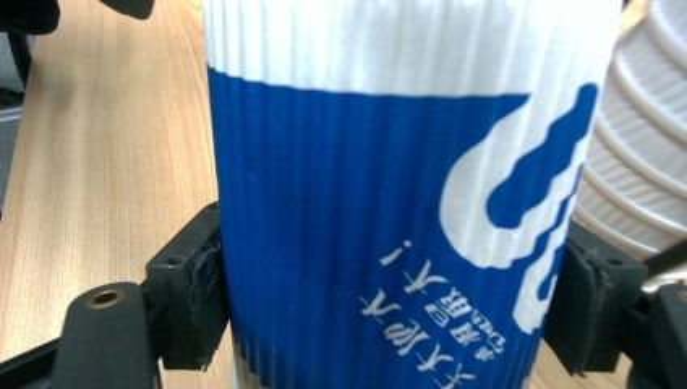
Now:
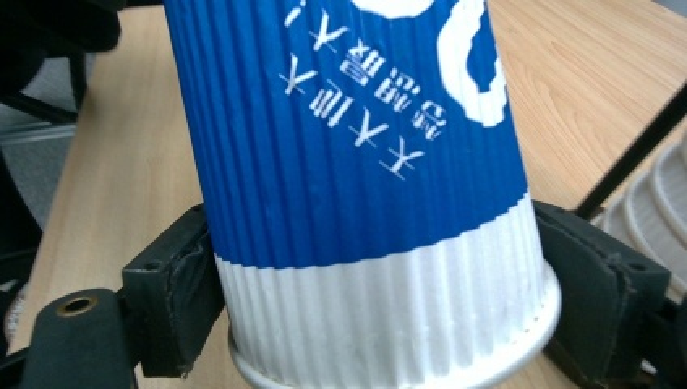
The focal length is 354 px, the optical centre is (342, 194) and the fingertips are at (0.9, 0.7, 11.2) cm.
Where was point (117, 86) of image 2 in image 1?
[63, 60]
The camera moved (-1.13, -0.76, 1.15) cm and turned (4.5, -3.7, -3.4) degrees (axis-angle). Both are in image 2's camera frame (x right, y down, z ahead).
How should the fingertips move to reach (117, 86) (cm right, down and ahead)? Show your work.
In image 1: (63, 60)
Lens distortion: small
Without the rotation = (63, 60) rotated by (-4.5, 3.7, 3.4) degrees = (112, 82)
Shift in x = 112 - 117 = -5 px, too small to triangulate
Estimated depth ≈ 27.5 cm
Right of the camera ≈ -17.7 cm
Down from the camera ≈ -8.5 cm
From the fingertips = (right, down, depth) - fingertips = (-17.7, -8.5, 27.5) - (0.9, 0.7, 11.2) = (-18.6, -9.2, 16.3) cm
Between the fingers? no
